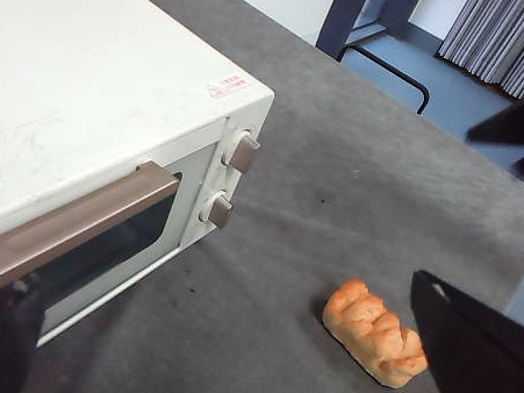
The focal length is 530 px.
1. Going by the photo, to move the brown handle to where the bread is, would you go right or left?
right
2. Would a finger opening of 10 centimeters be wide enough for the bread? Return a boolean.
True
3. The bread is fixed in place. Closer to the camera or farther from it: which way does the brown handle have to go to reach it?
farther
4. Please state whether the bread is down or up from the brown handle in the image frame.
down
